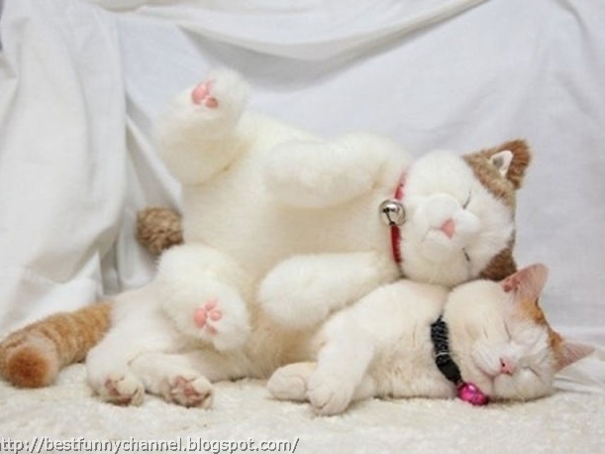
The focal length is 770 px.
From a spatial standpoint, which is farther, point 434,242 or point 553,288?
point 553,288

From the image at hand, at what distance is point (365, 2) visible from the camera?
157cm

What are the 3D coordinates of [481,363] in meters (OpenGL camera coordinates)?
(0.23, -0.17, -0.97)

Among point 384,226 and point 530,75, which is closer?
point 384,226

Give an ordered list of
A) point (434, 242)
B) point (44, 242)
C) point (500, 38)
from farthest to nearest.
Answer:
point (500, 38), point (44, 242), point (434, 242)

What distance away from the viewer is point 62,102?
4.33 ft

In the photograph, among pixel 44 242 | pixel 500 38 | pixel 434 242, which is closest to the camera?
pixel 434 242

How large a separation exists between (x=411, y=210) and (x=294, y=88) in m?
0.60

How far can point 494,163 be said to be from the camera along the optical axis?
41.6 inches

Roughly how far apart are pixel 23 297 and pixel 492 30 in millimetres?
953

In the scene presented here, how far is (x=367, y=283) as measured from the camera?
1017 millimetres

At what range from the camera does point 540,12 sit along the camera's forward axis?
1.43m

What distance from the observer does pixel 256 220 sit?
104 centimetres

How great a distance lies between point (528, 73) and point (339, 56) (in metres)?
0.36

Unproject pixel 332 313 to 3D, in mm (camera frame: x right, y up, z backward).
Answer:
(39, -113, -1005)

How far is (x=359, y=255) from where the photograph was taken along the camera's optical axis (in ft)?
3.36

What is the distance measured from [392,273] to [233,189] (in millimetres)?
245

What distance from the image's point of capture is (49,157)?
4.12 ft

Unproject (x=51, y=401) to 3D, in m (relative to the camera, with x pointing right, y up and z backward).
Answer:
(-0.29, -0.20, -0.89)

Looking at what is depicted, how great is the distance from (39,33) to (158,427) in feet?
2.78

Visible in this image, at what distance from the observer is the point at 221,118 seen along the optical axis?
1.00 meters

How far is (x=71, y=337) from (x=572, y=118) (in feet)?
2.95
